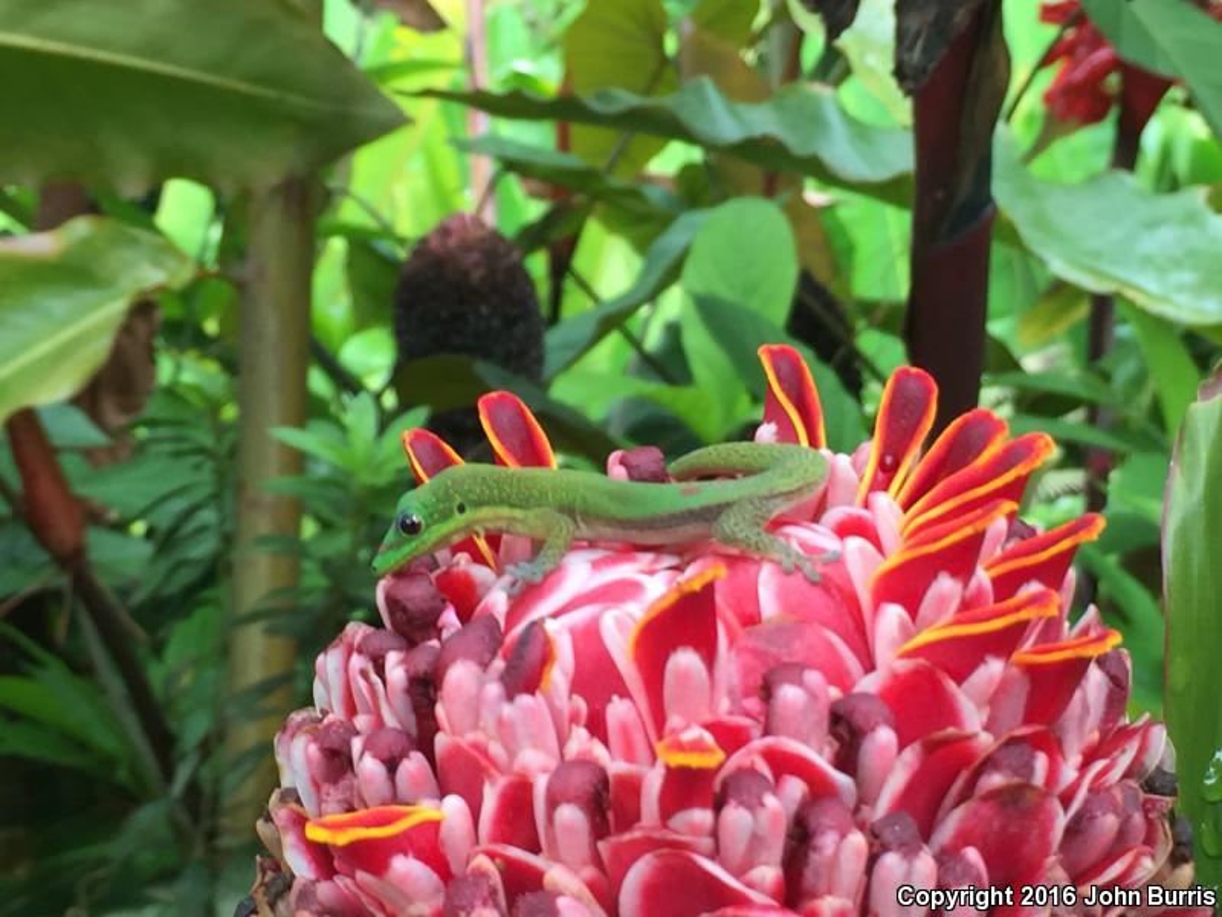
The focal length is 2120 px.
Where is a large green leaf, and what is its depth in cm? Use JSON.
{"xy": [729, 127], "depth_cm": 88.1}
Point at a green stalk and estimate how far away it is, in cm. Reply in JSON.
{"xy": [265, 462], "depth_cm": 85.9}
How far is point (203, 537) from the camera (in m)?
0.892
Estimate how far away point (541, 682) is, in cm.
50.2
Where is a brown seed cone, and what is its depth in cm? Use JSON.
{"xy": [468, 309], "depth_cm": 92.2}
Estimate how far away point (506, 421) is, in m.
0.585
